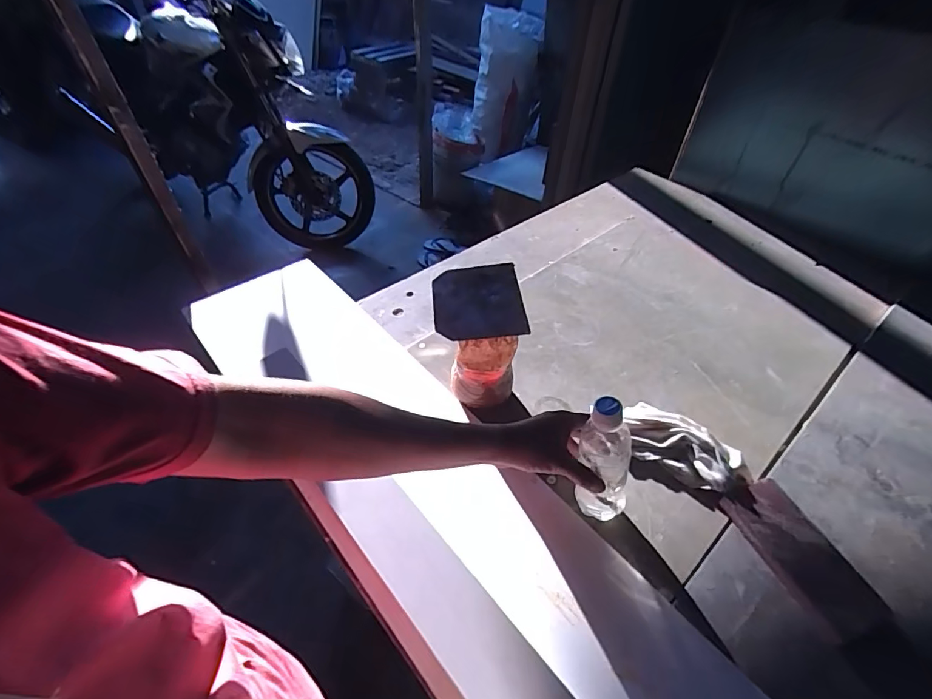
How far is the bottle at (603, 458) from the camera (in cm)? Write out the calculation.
Edge pixels: (606, 396), (600, 521)
Actual size ≈ 14.7 cm
Size in pixels = √((606 - 600)² + (521 - 396)²) = 125 px
Focal length ≈ 450 px
Depth = focal length · actual size / size in pixels = 450 · 14.7 / 125 = 52.9 cm
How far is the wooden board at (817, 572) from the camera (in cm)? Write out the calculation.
Edge pixels: (746, 488), (867, 634)
Actual size ≈ 23.0 cm
Size in pixels = √((867 - 746)² + (634 - 488)²) = 190 px
Depth = focal length · actual size / size in pixels = 450 · 23.0 / 190 = 54.5 cm
